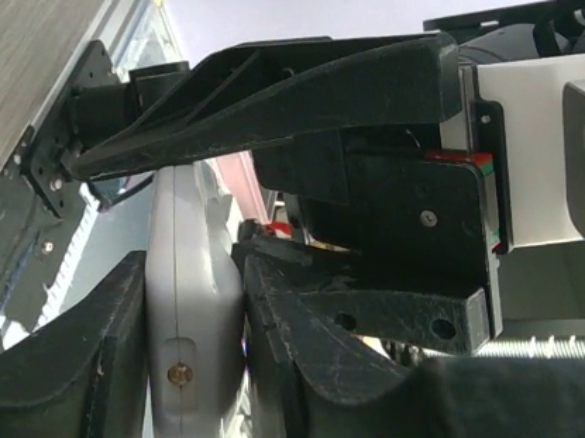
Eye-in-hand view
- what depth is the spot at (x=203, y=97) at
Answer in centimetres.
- The depth is 22.0 centimetres.
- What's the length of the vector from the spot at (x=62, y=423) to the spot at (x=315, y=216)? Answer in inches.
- Approximately 7.6 inches.
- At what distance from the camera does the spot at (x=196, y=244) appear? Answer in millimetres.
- The spot at (x=196, y=244) sits about 119 millimetres away.
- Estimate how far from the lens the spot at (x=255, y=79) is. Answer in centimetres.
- Around 21.2 centimetres.
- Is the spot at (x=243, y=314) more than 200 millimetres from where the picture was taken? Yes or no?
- No
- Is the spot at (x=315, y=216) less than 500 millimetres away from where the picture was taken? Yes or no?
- Yes
